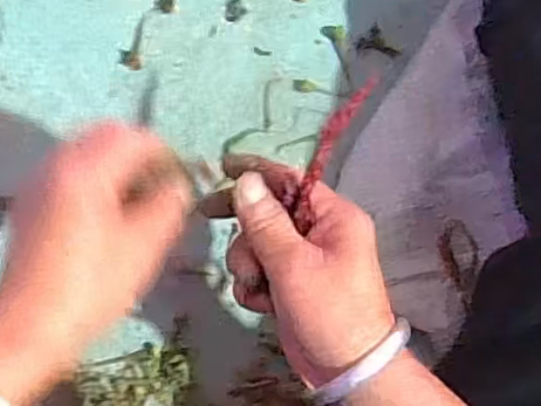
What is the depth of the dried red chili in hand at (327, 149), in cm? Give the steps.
Edge pixels: (372, 77), (301, 234)
Real size ≈ 8.2 cm
Size in pixels = √((372 - 301)² + (234 - 77)²) = 172 px
Focal length ≈ 700 px
Distance = focal length × real size / size in pixels = 700 × 8.2 / 172 = 33.4 cm
